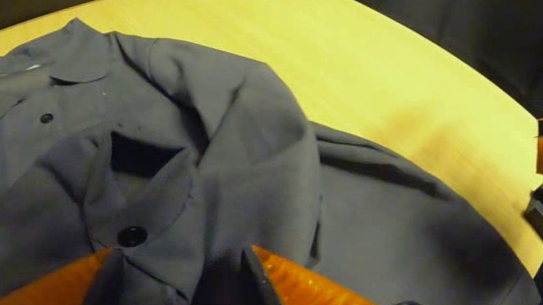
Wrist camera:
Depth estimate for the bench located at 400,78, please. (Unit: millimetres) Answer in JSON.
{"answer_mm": 362}
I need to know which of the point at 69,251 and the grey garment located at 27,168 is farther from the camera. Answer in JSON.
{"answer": "grey garment located at 27,168"}
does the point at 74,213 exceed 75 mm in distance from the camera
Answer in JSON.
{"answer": true}
